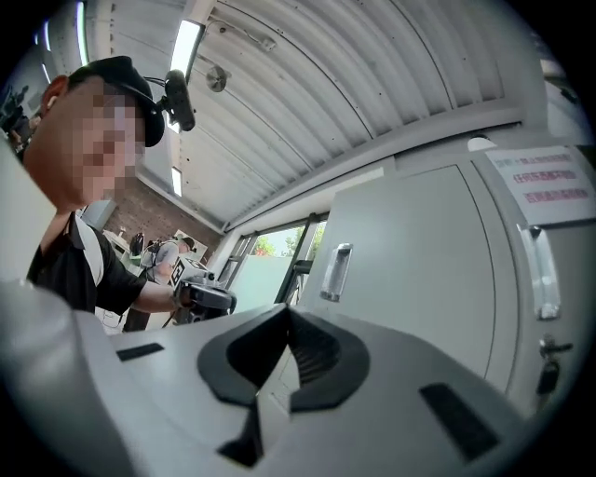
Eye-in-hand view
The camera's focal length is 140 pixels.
the depth at point (193, 143)? Roughly is fine.
5 feet
the depth at point (241, 240)? Roughly is fine.
12 feet
the depth at point (226, 191)? Roughly is fine.
8 feet
the depth at point (243, 156)? Roughly is fine.
5 feet
the depth at point (328, 145)? Roughly is fine.
4 feet
the depth at point (236, 226)? Roughly is fine.
12 feet
Could you estimate how far point (286, 255) is from the camera? Roughly is fine.
6 feet
Roughly how far is point (286, 255) from point (226, 191) in the actual scene? Roughly is fine.
6 feet
